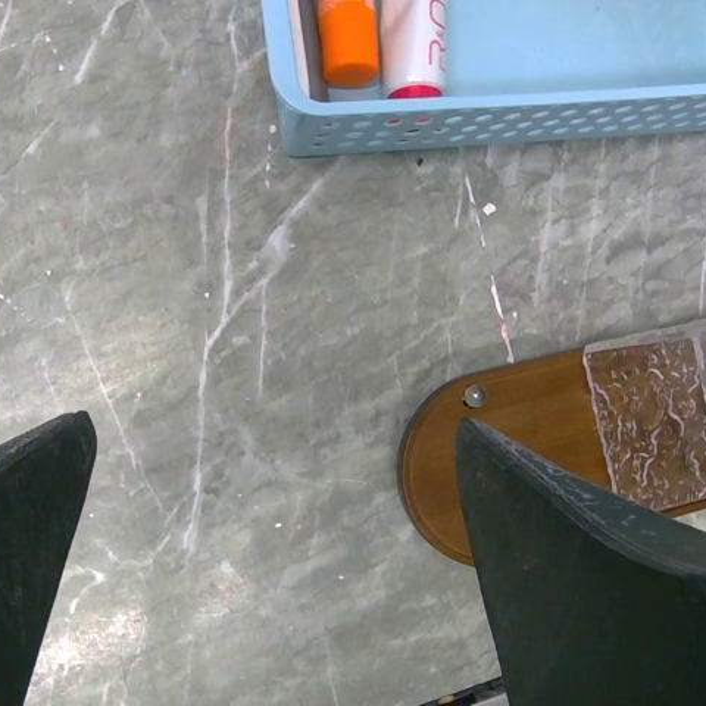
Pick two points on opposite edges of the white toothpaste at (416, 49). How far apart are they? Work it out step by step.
Actual size ≈ 3.2 cm
Opposite edges: (381, 49), (444, 49)
Size in pixels = 444 - 381 = 63 px
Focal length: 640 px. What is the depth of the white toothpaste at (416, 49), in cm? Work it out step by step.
Distance = focal length × actual size / size in pixels = 640 × 3.2 / 63 = 32.5 cm
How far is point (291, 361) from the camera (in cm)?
33.7
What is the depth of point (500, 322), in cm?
35.6
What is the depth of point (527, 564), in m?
0.102
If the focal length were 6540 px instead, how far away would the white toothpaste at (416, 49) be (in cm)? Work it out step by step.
Distance = focal length × actual size / size in pixels = 6540 × 3.2 / 63 = 332.2 cm
